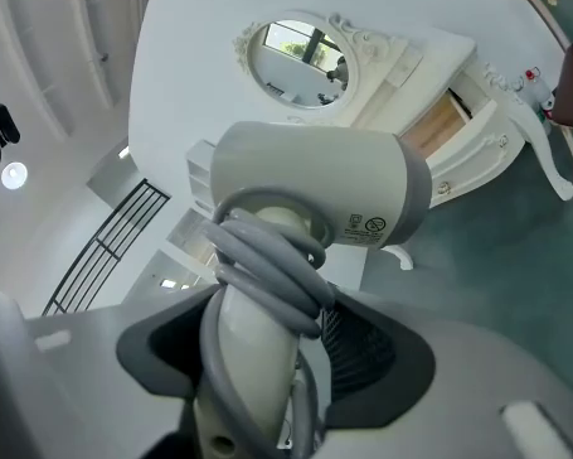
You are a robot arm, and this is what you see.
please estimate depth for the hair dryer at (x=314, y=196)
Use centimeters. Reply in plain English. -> The distance from the camera to the hair dryer at (x=314, y=196) is 10.8 centimeters.
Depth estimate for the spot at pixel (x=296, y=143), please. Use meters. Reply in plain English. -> The distance from the camera to the spot at pixel (x=296, y=143) is 0.107 meters.
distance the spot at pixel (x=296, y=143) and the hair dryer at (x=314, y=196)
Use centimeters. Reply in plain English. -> Straight-line distance, the spot at pixel (x=296, y=143) to the hair dryer at (x=314, y=196): 3.4 centimeters.
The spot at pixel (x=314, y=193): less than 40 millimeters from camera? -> No.
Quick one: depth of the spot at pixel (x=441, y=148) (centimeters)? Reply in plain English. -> Along the camera's viewing axis, the spot at pixel (x=441, y=148) is 34.2 centimeters out.
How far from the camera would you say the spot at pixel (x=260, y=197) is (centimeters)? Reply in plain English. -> Seen from the camera, the spot at pixel (x=260, y=197) lies at a depth of 10.6 centimeters.
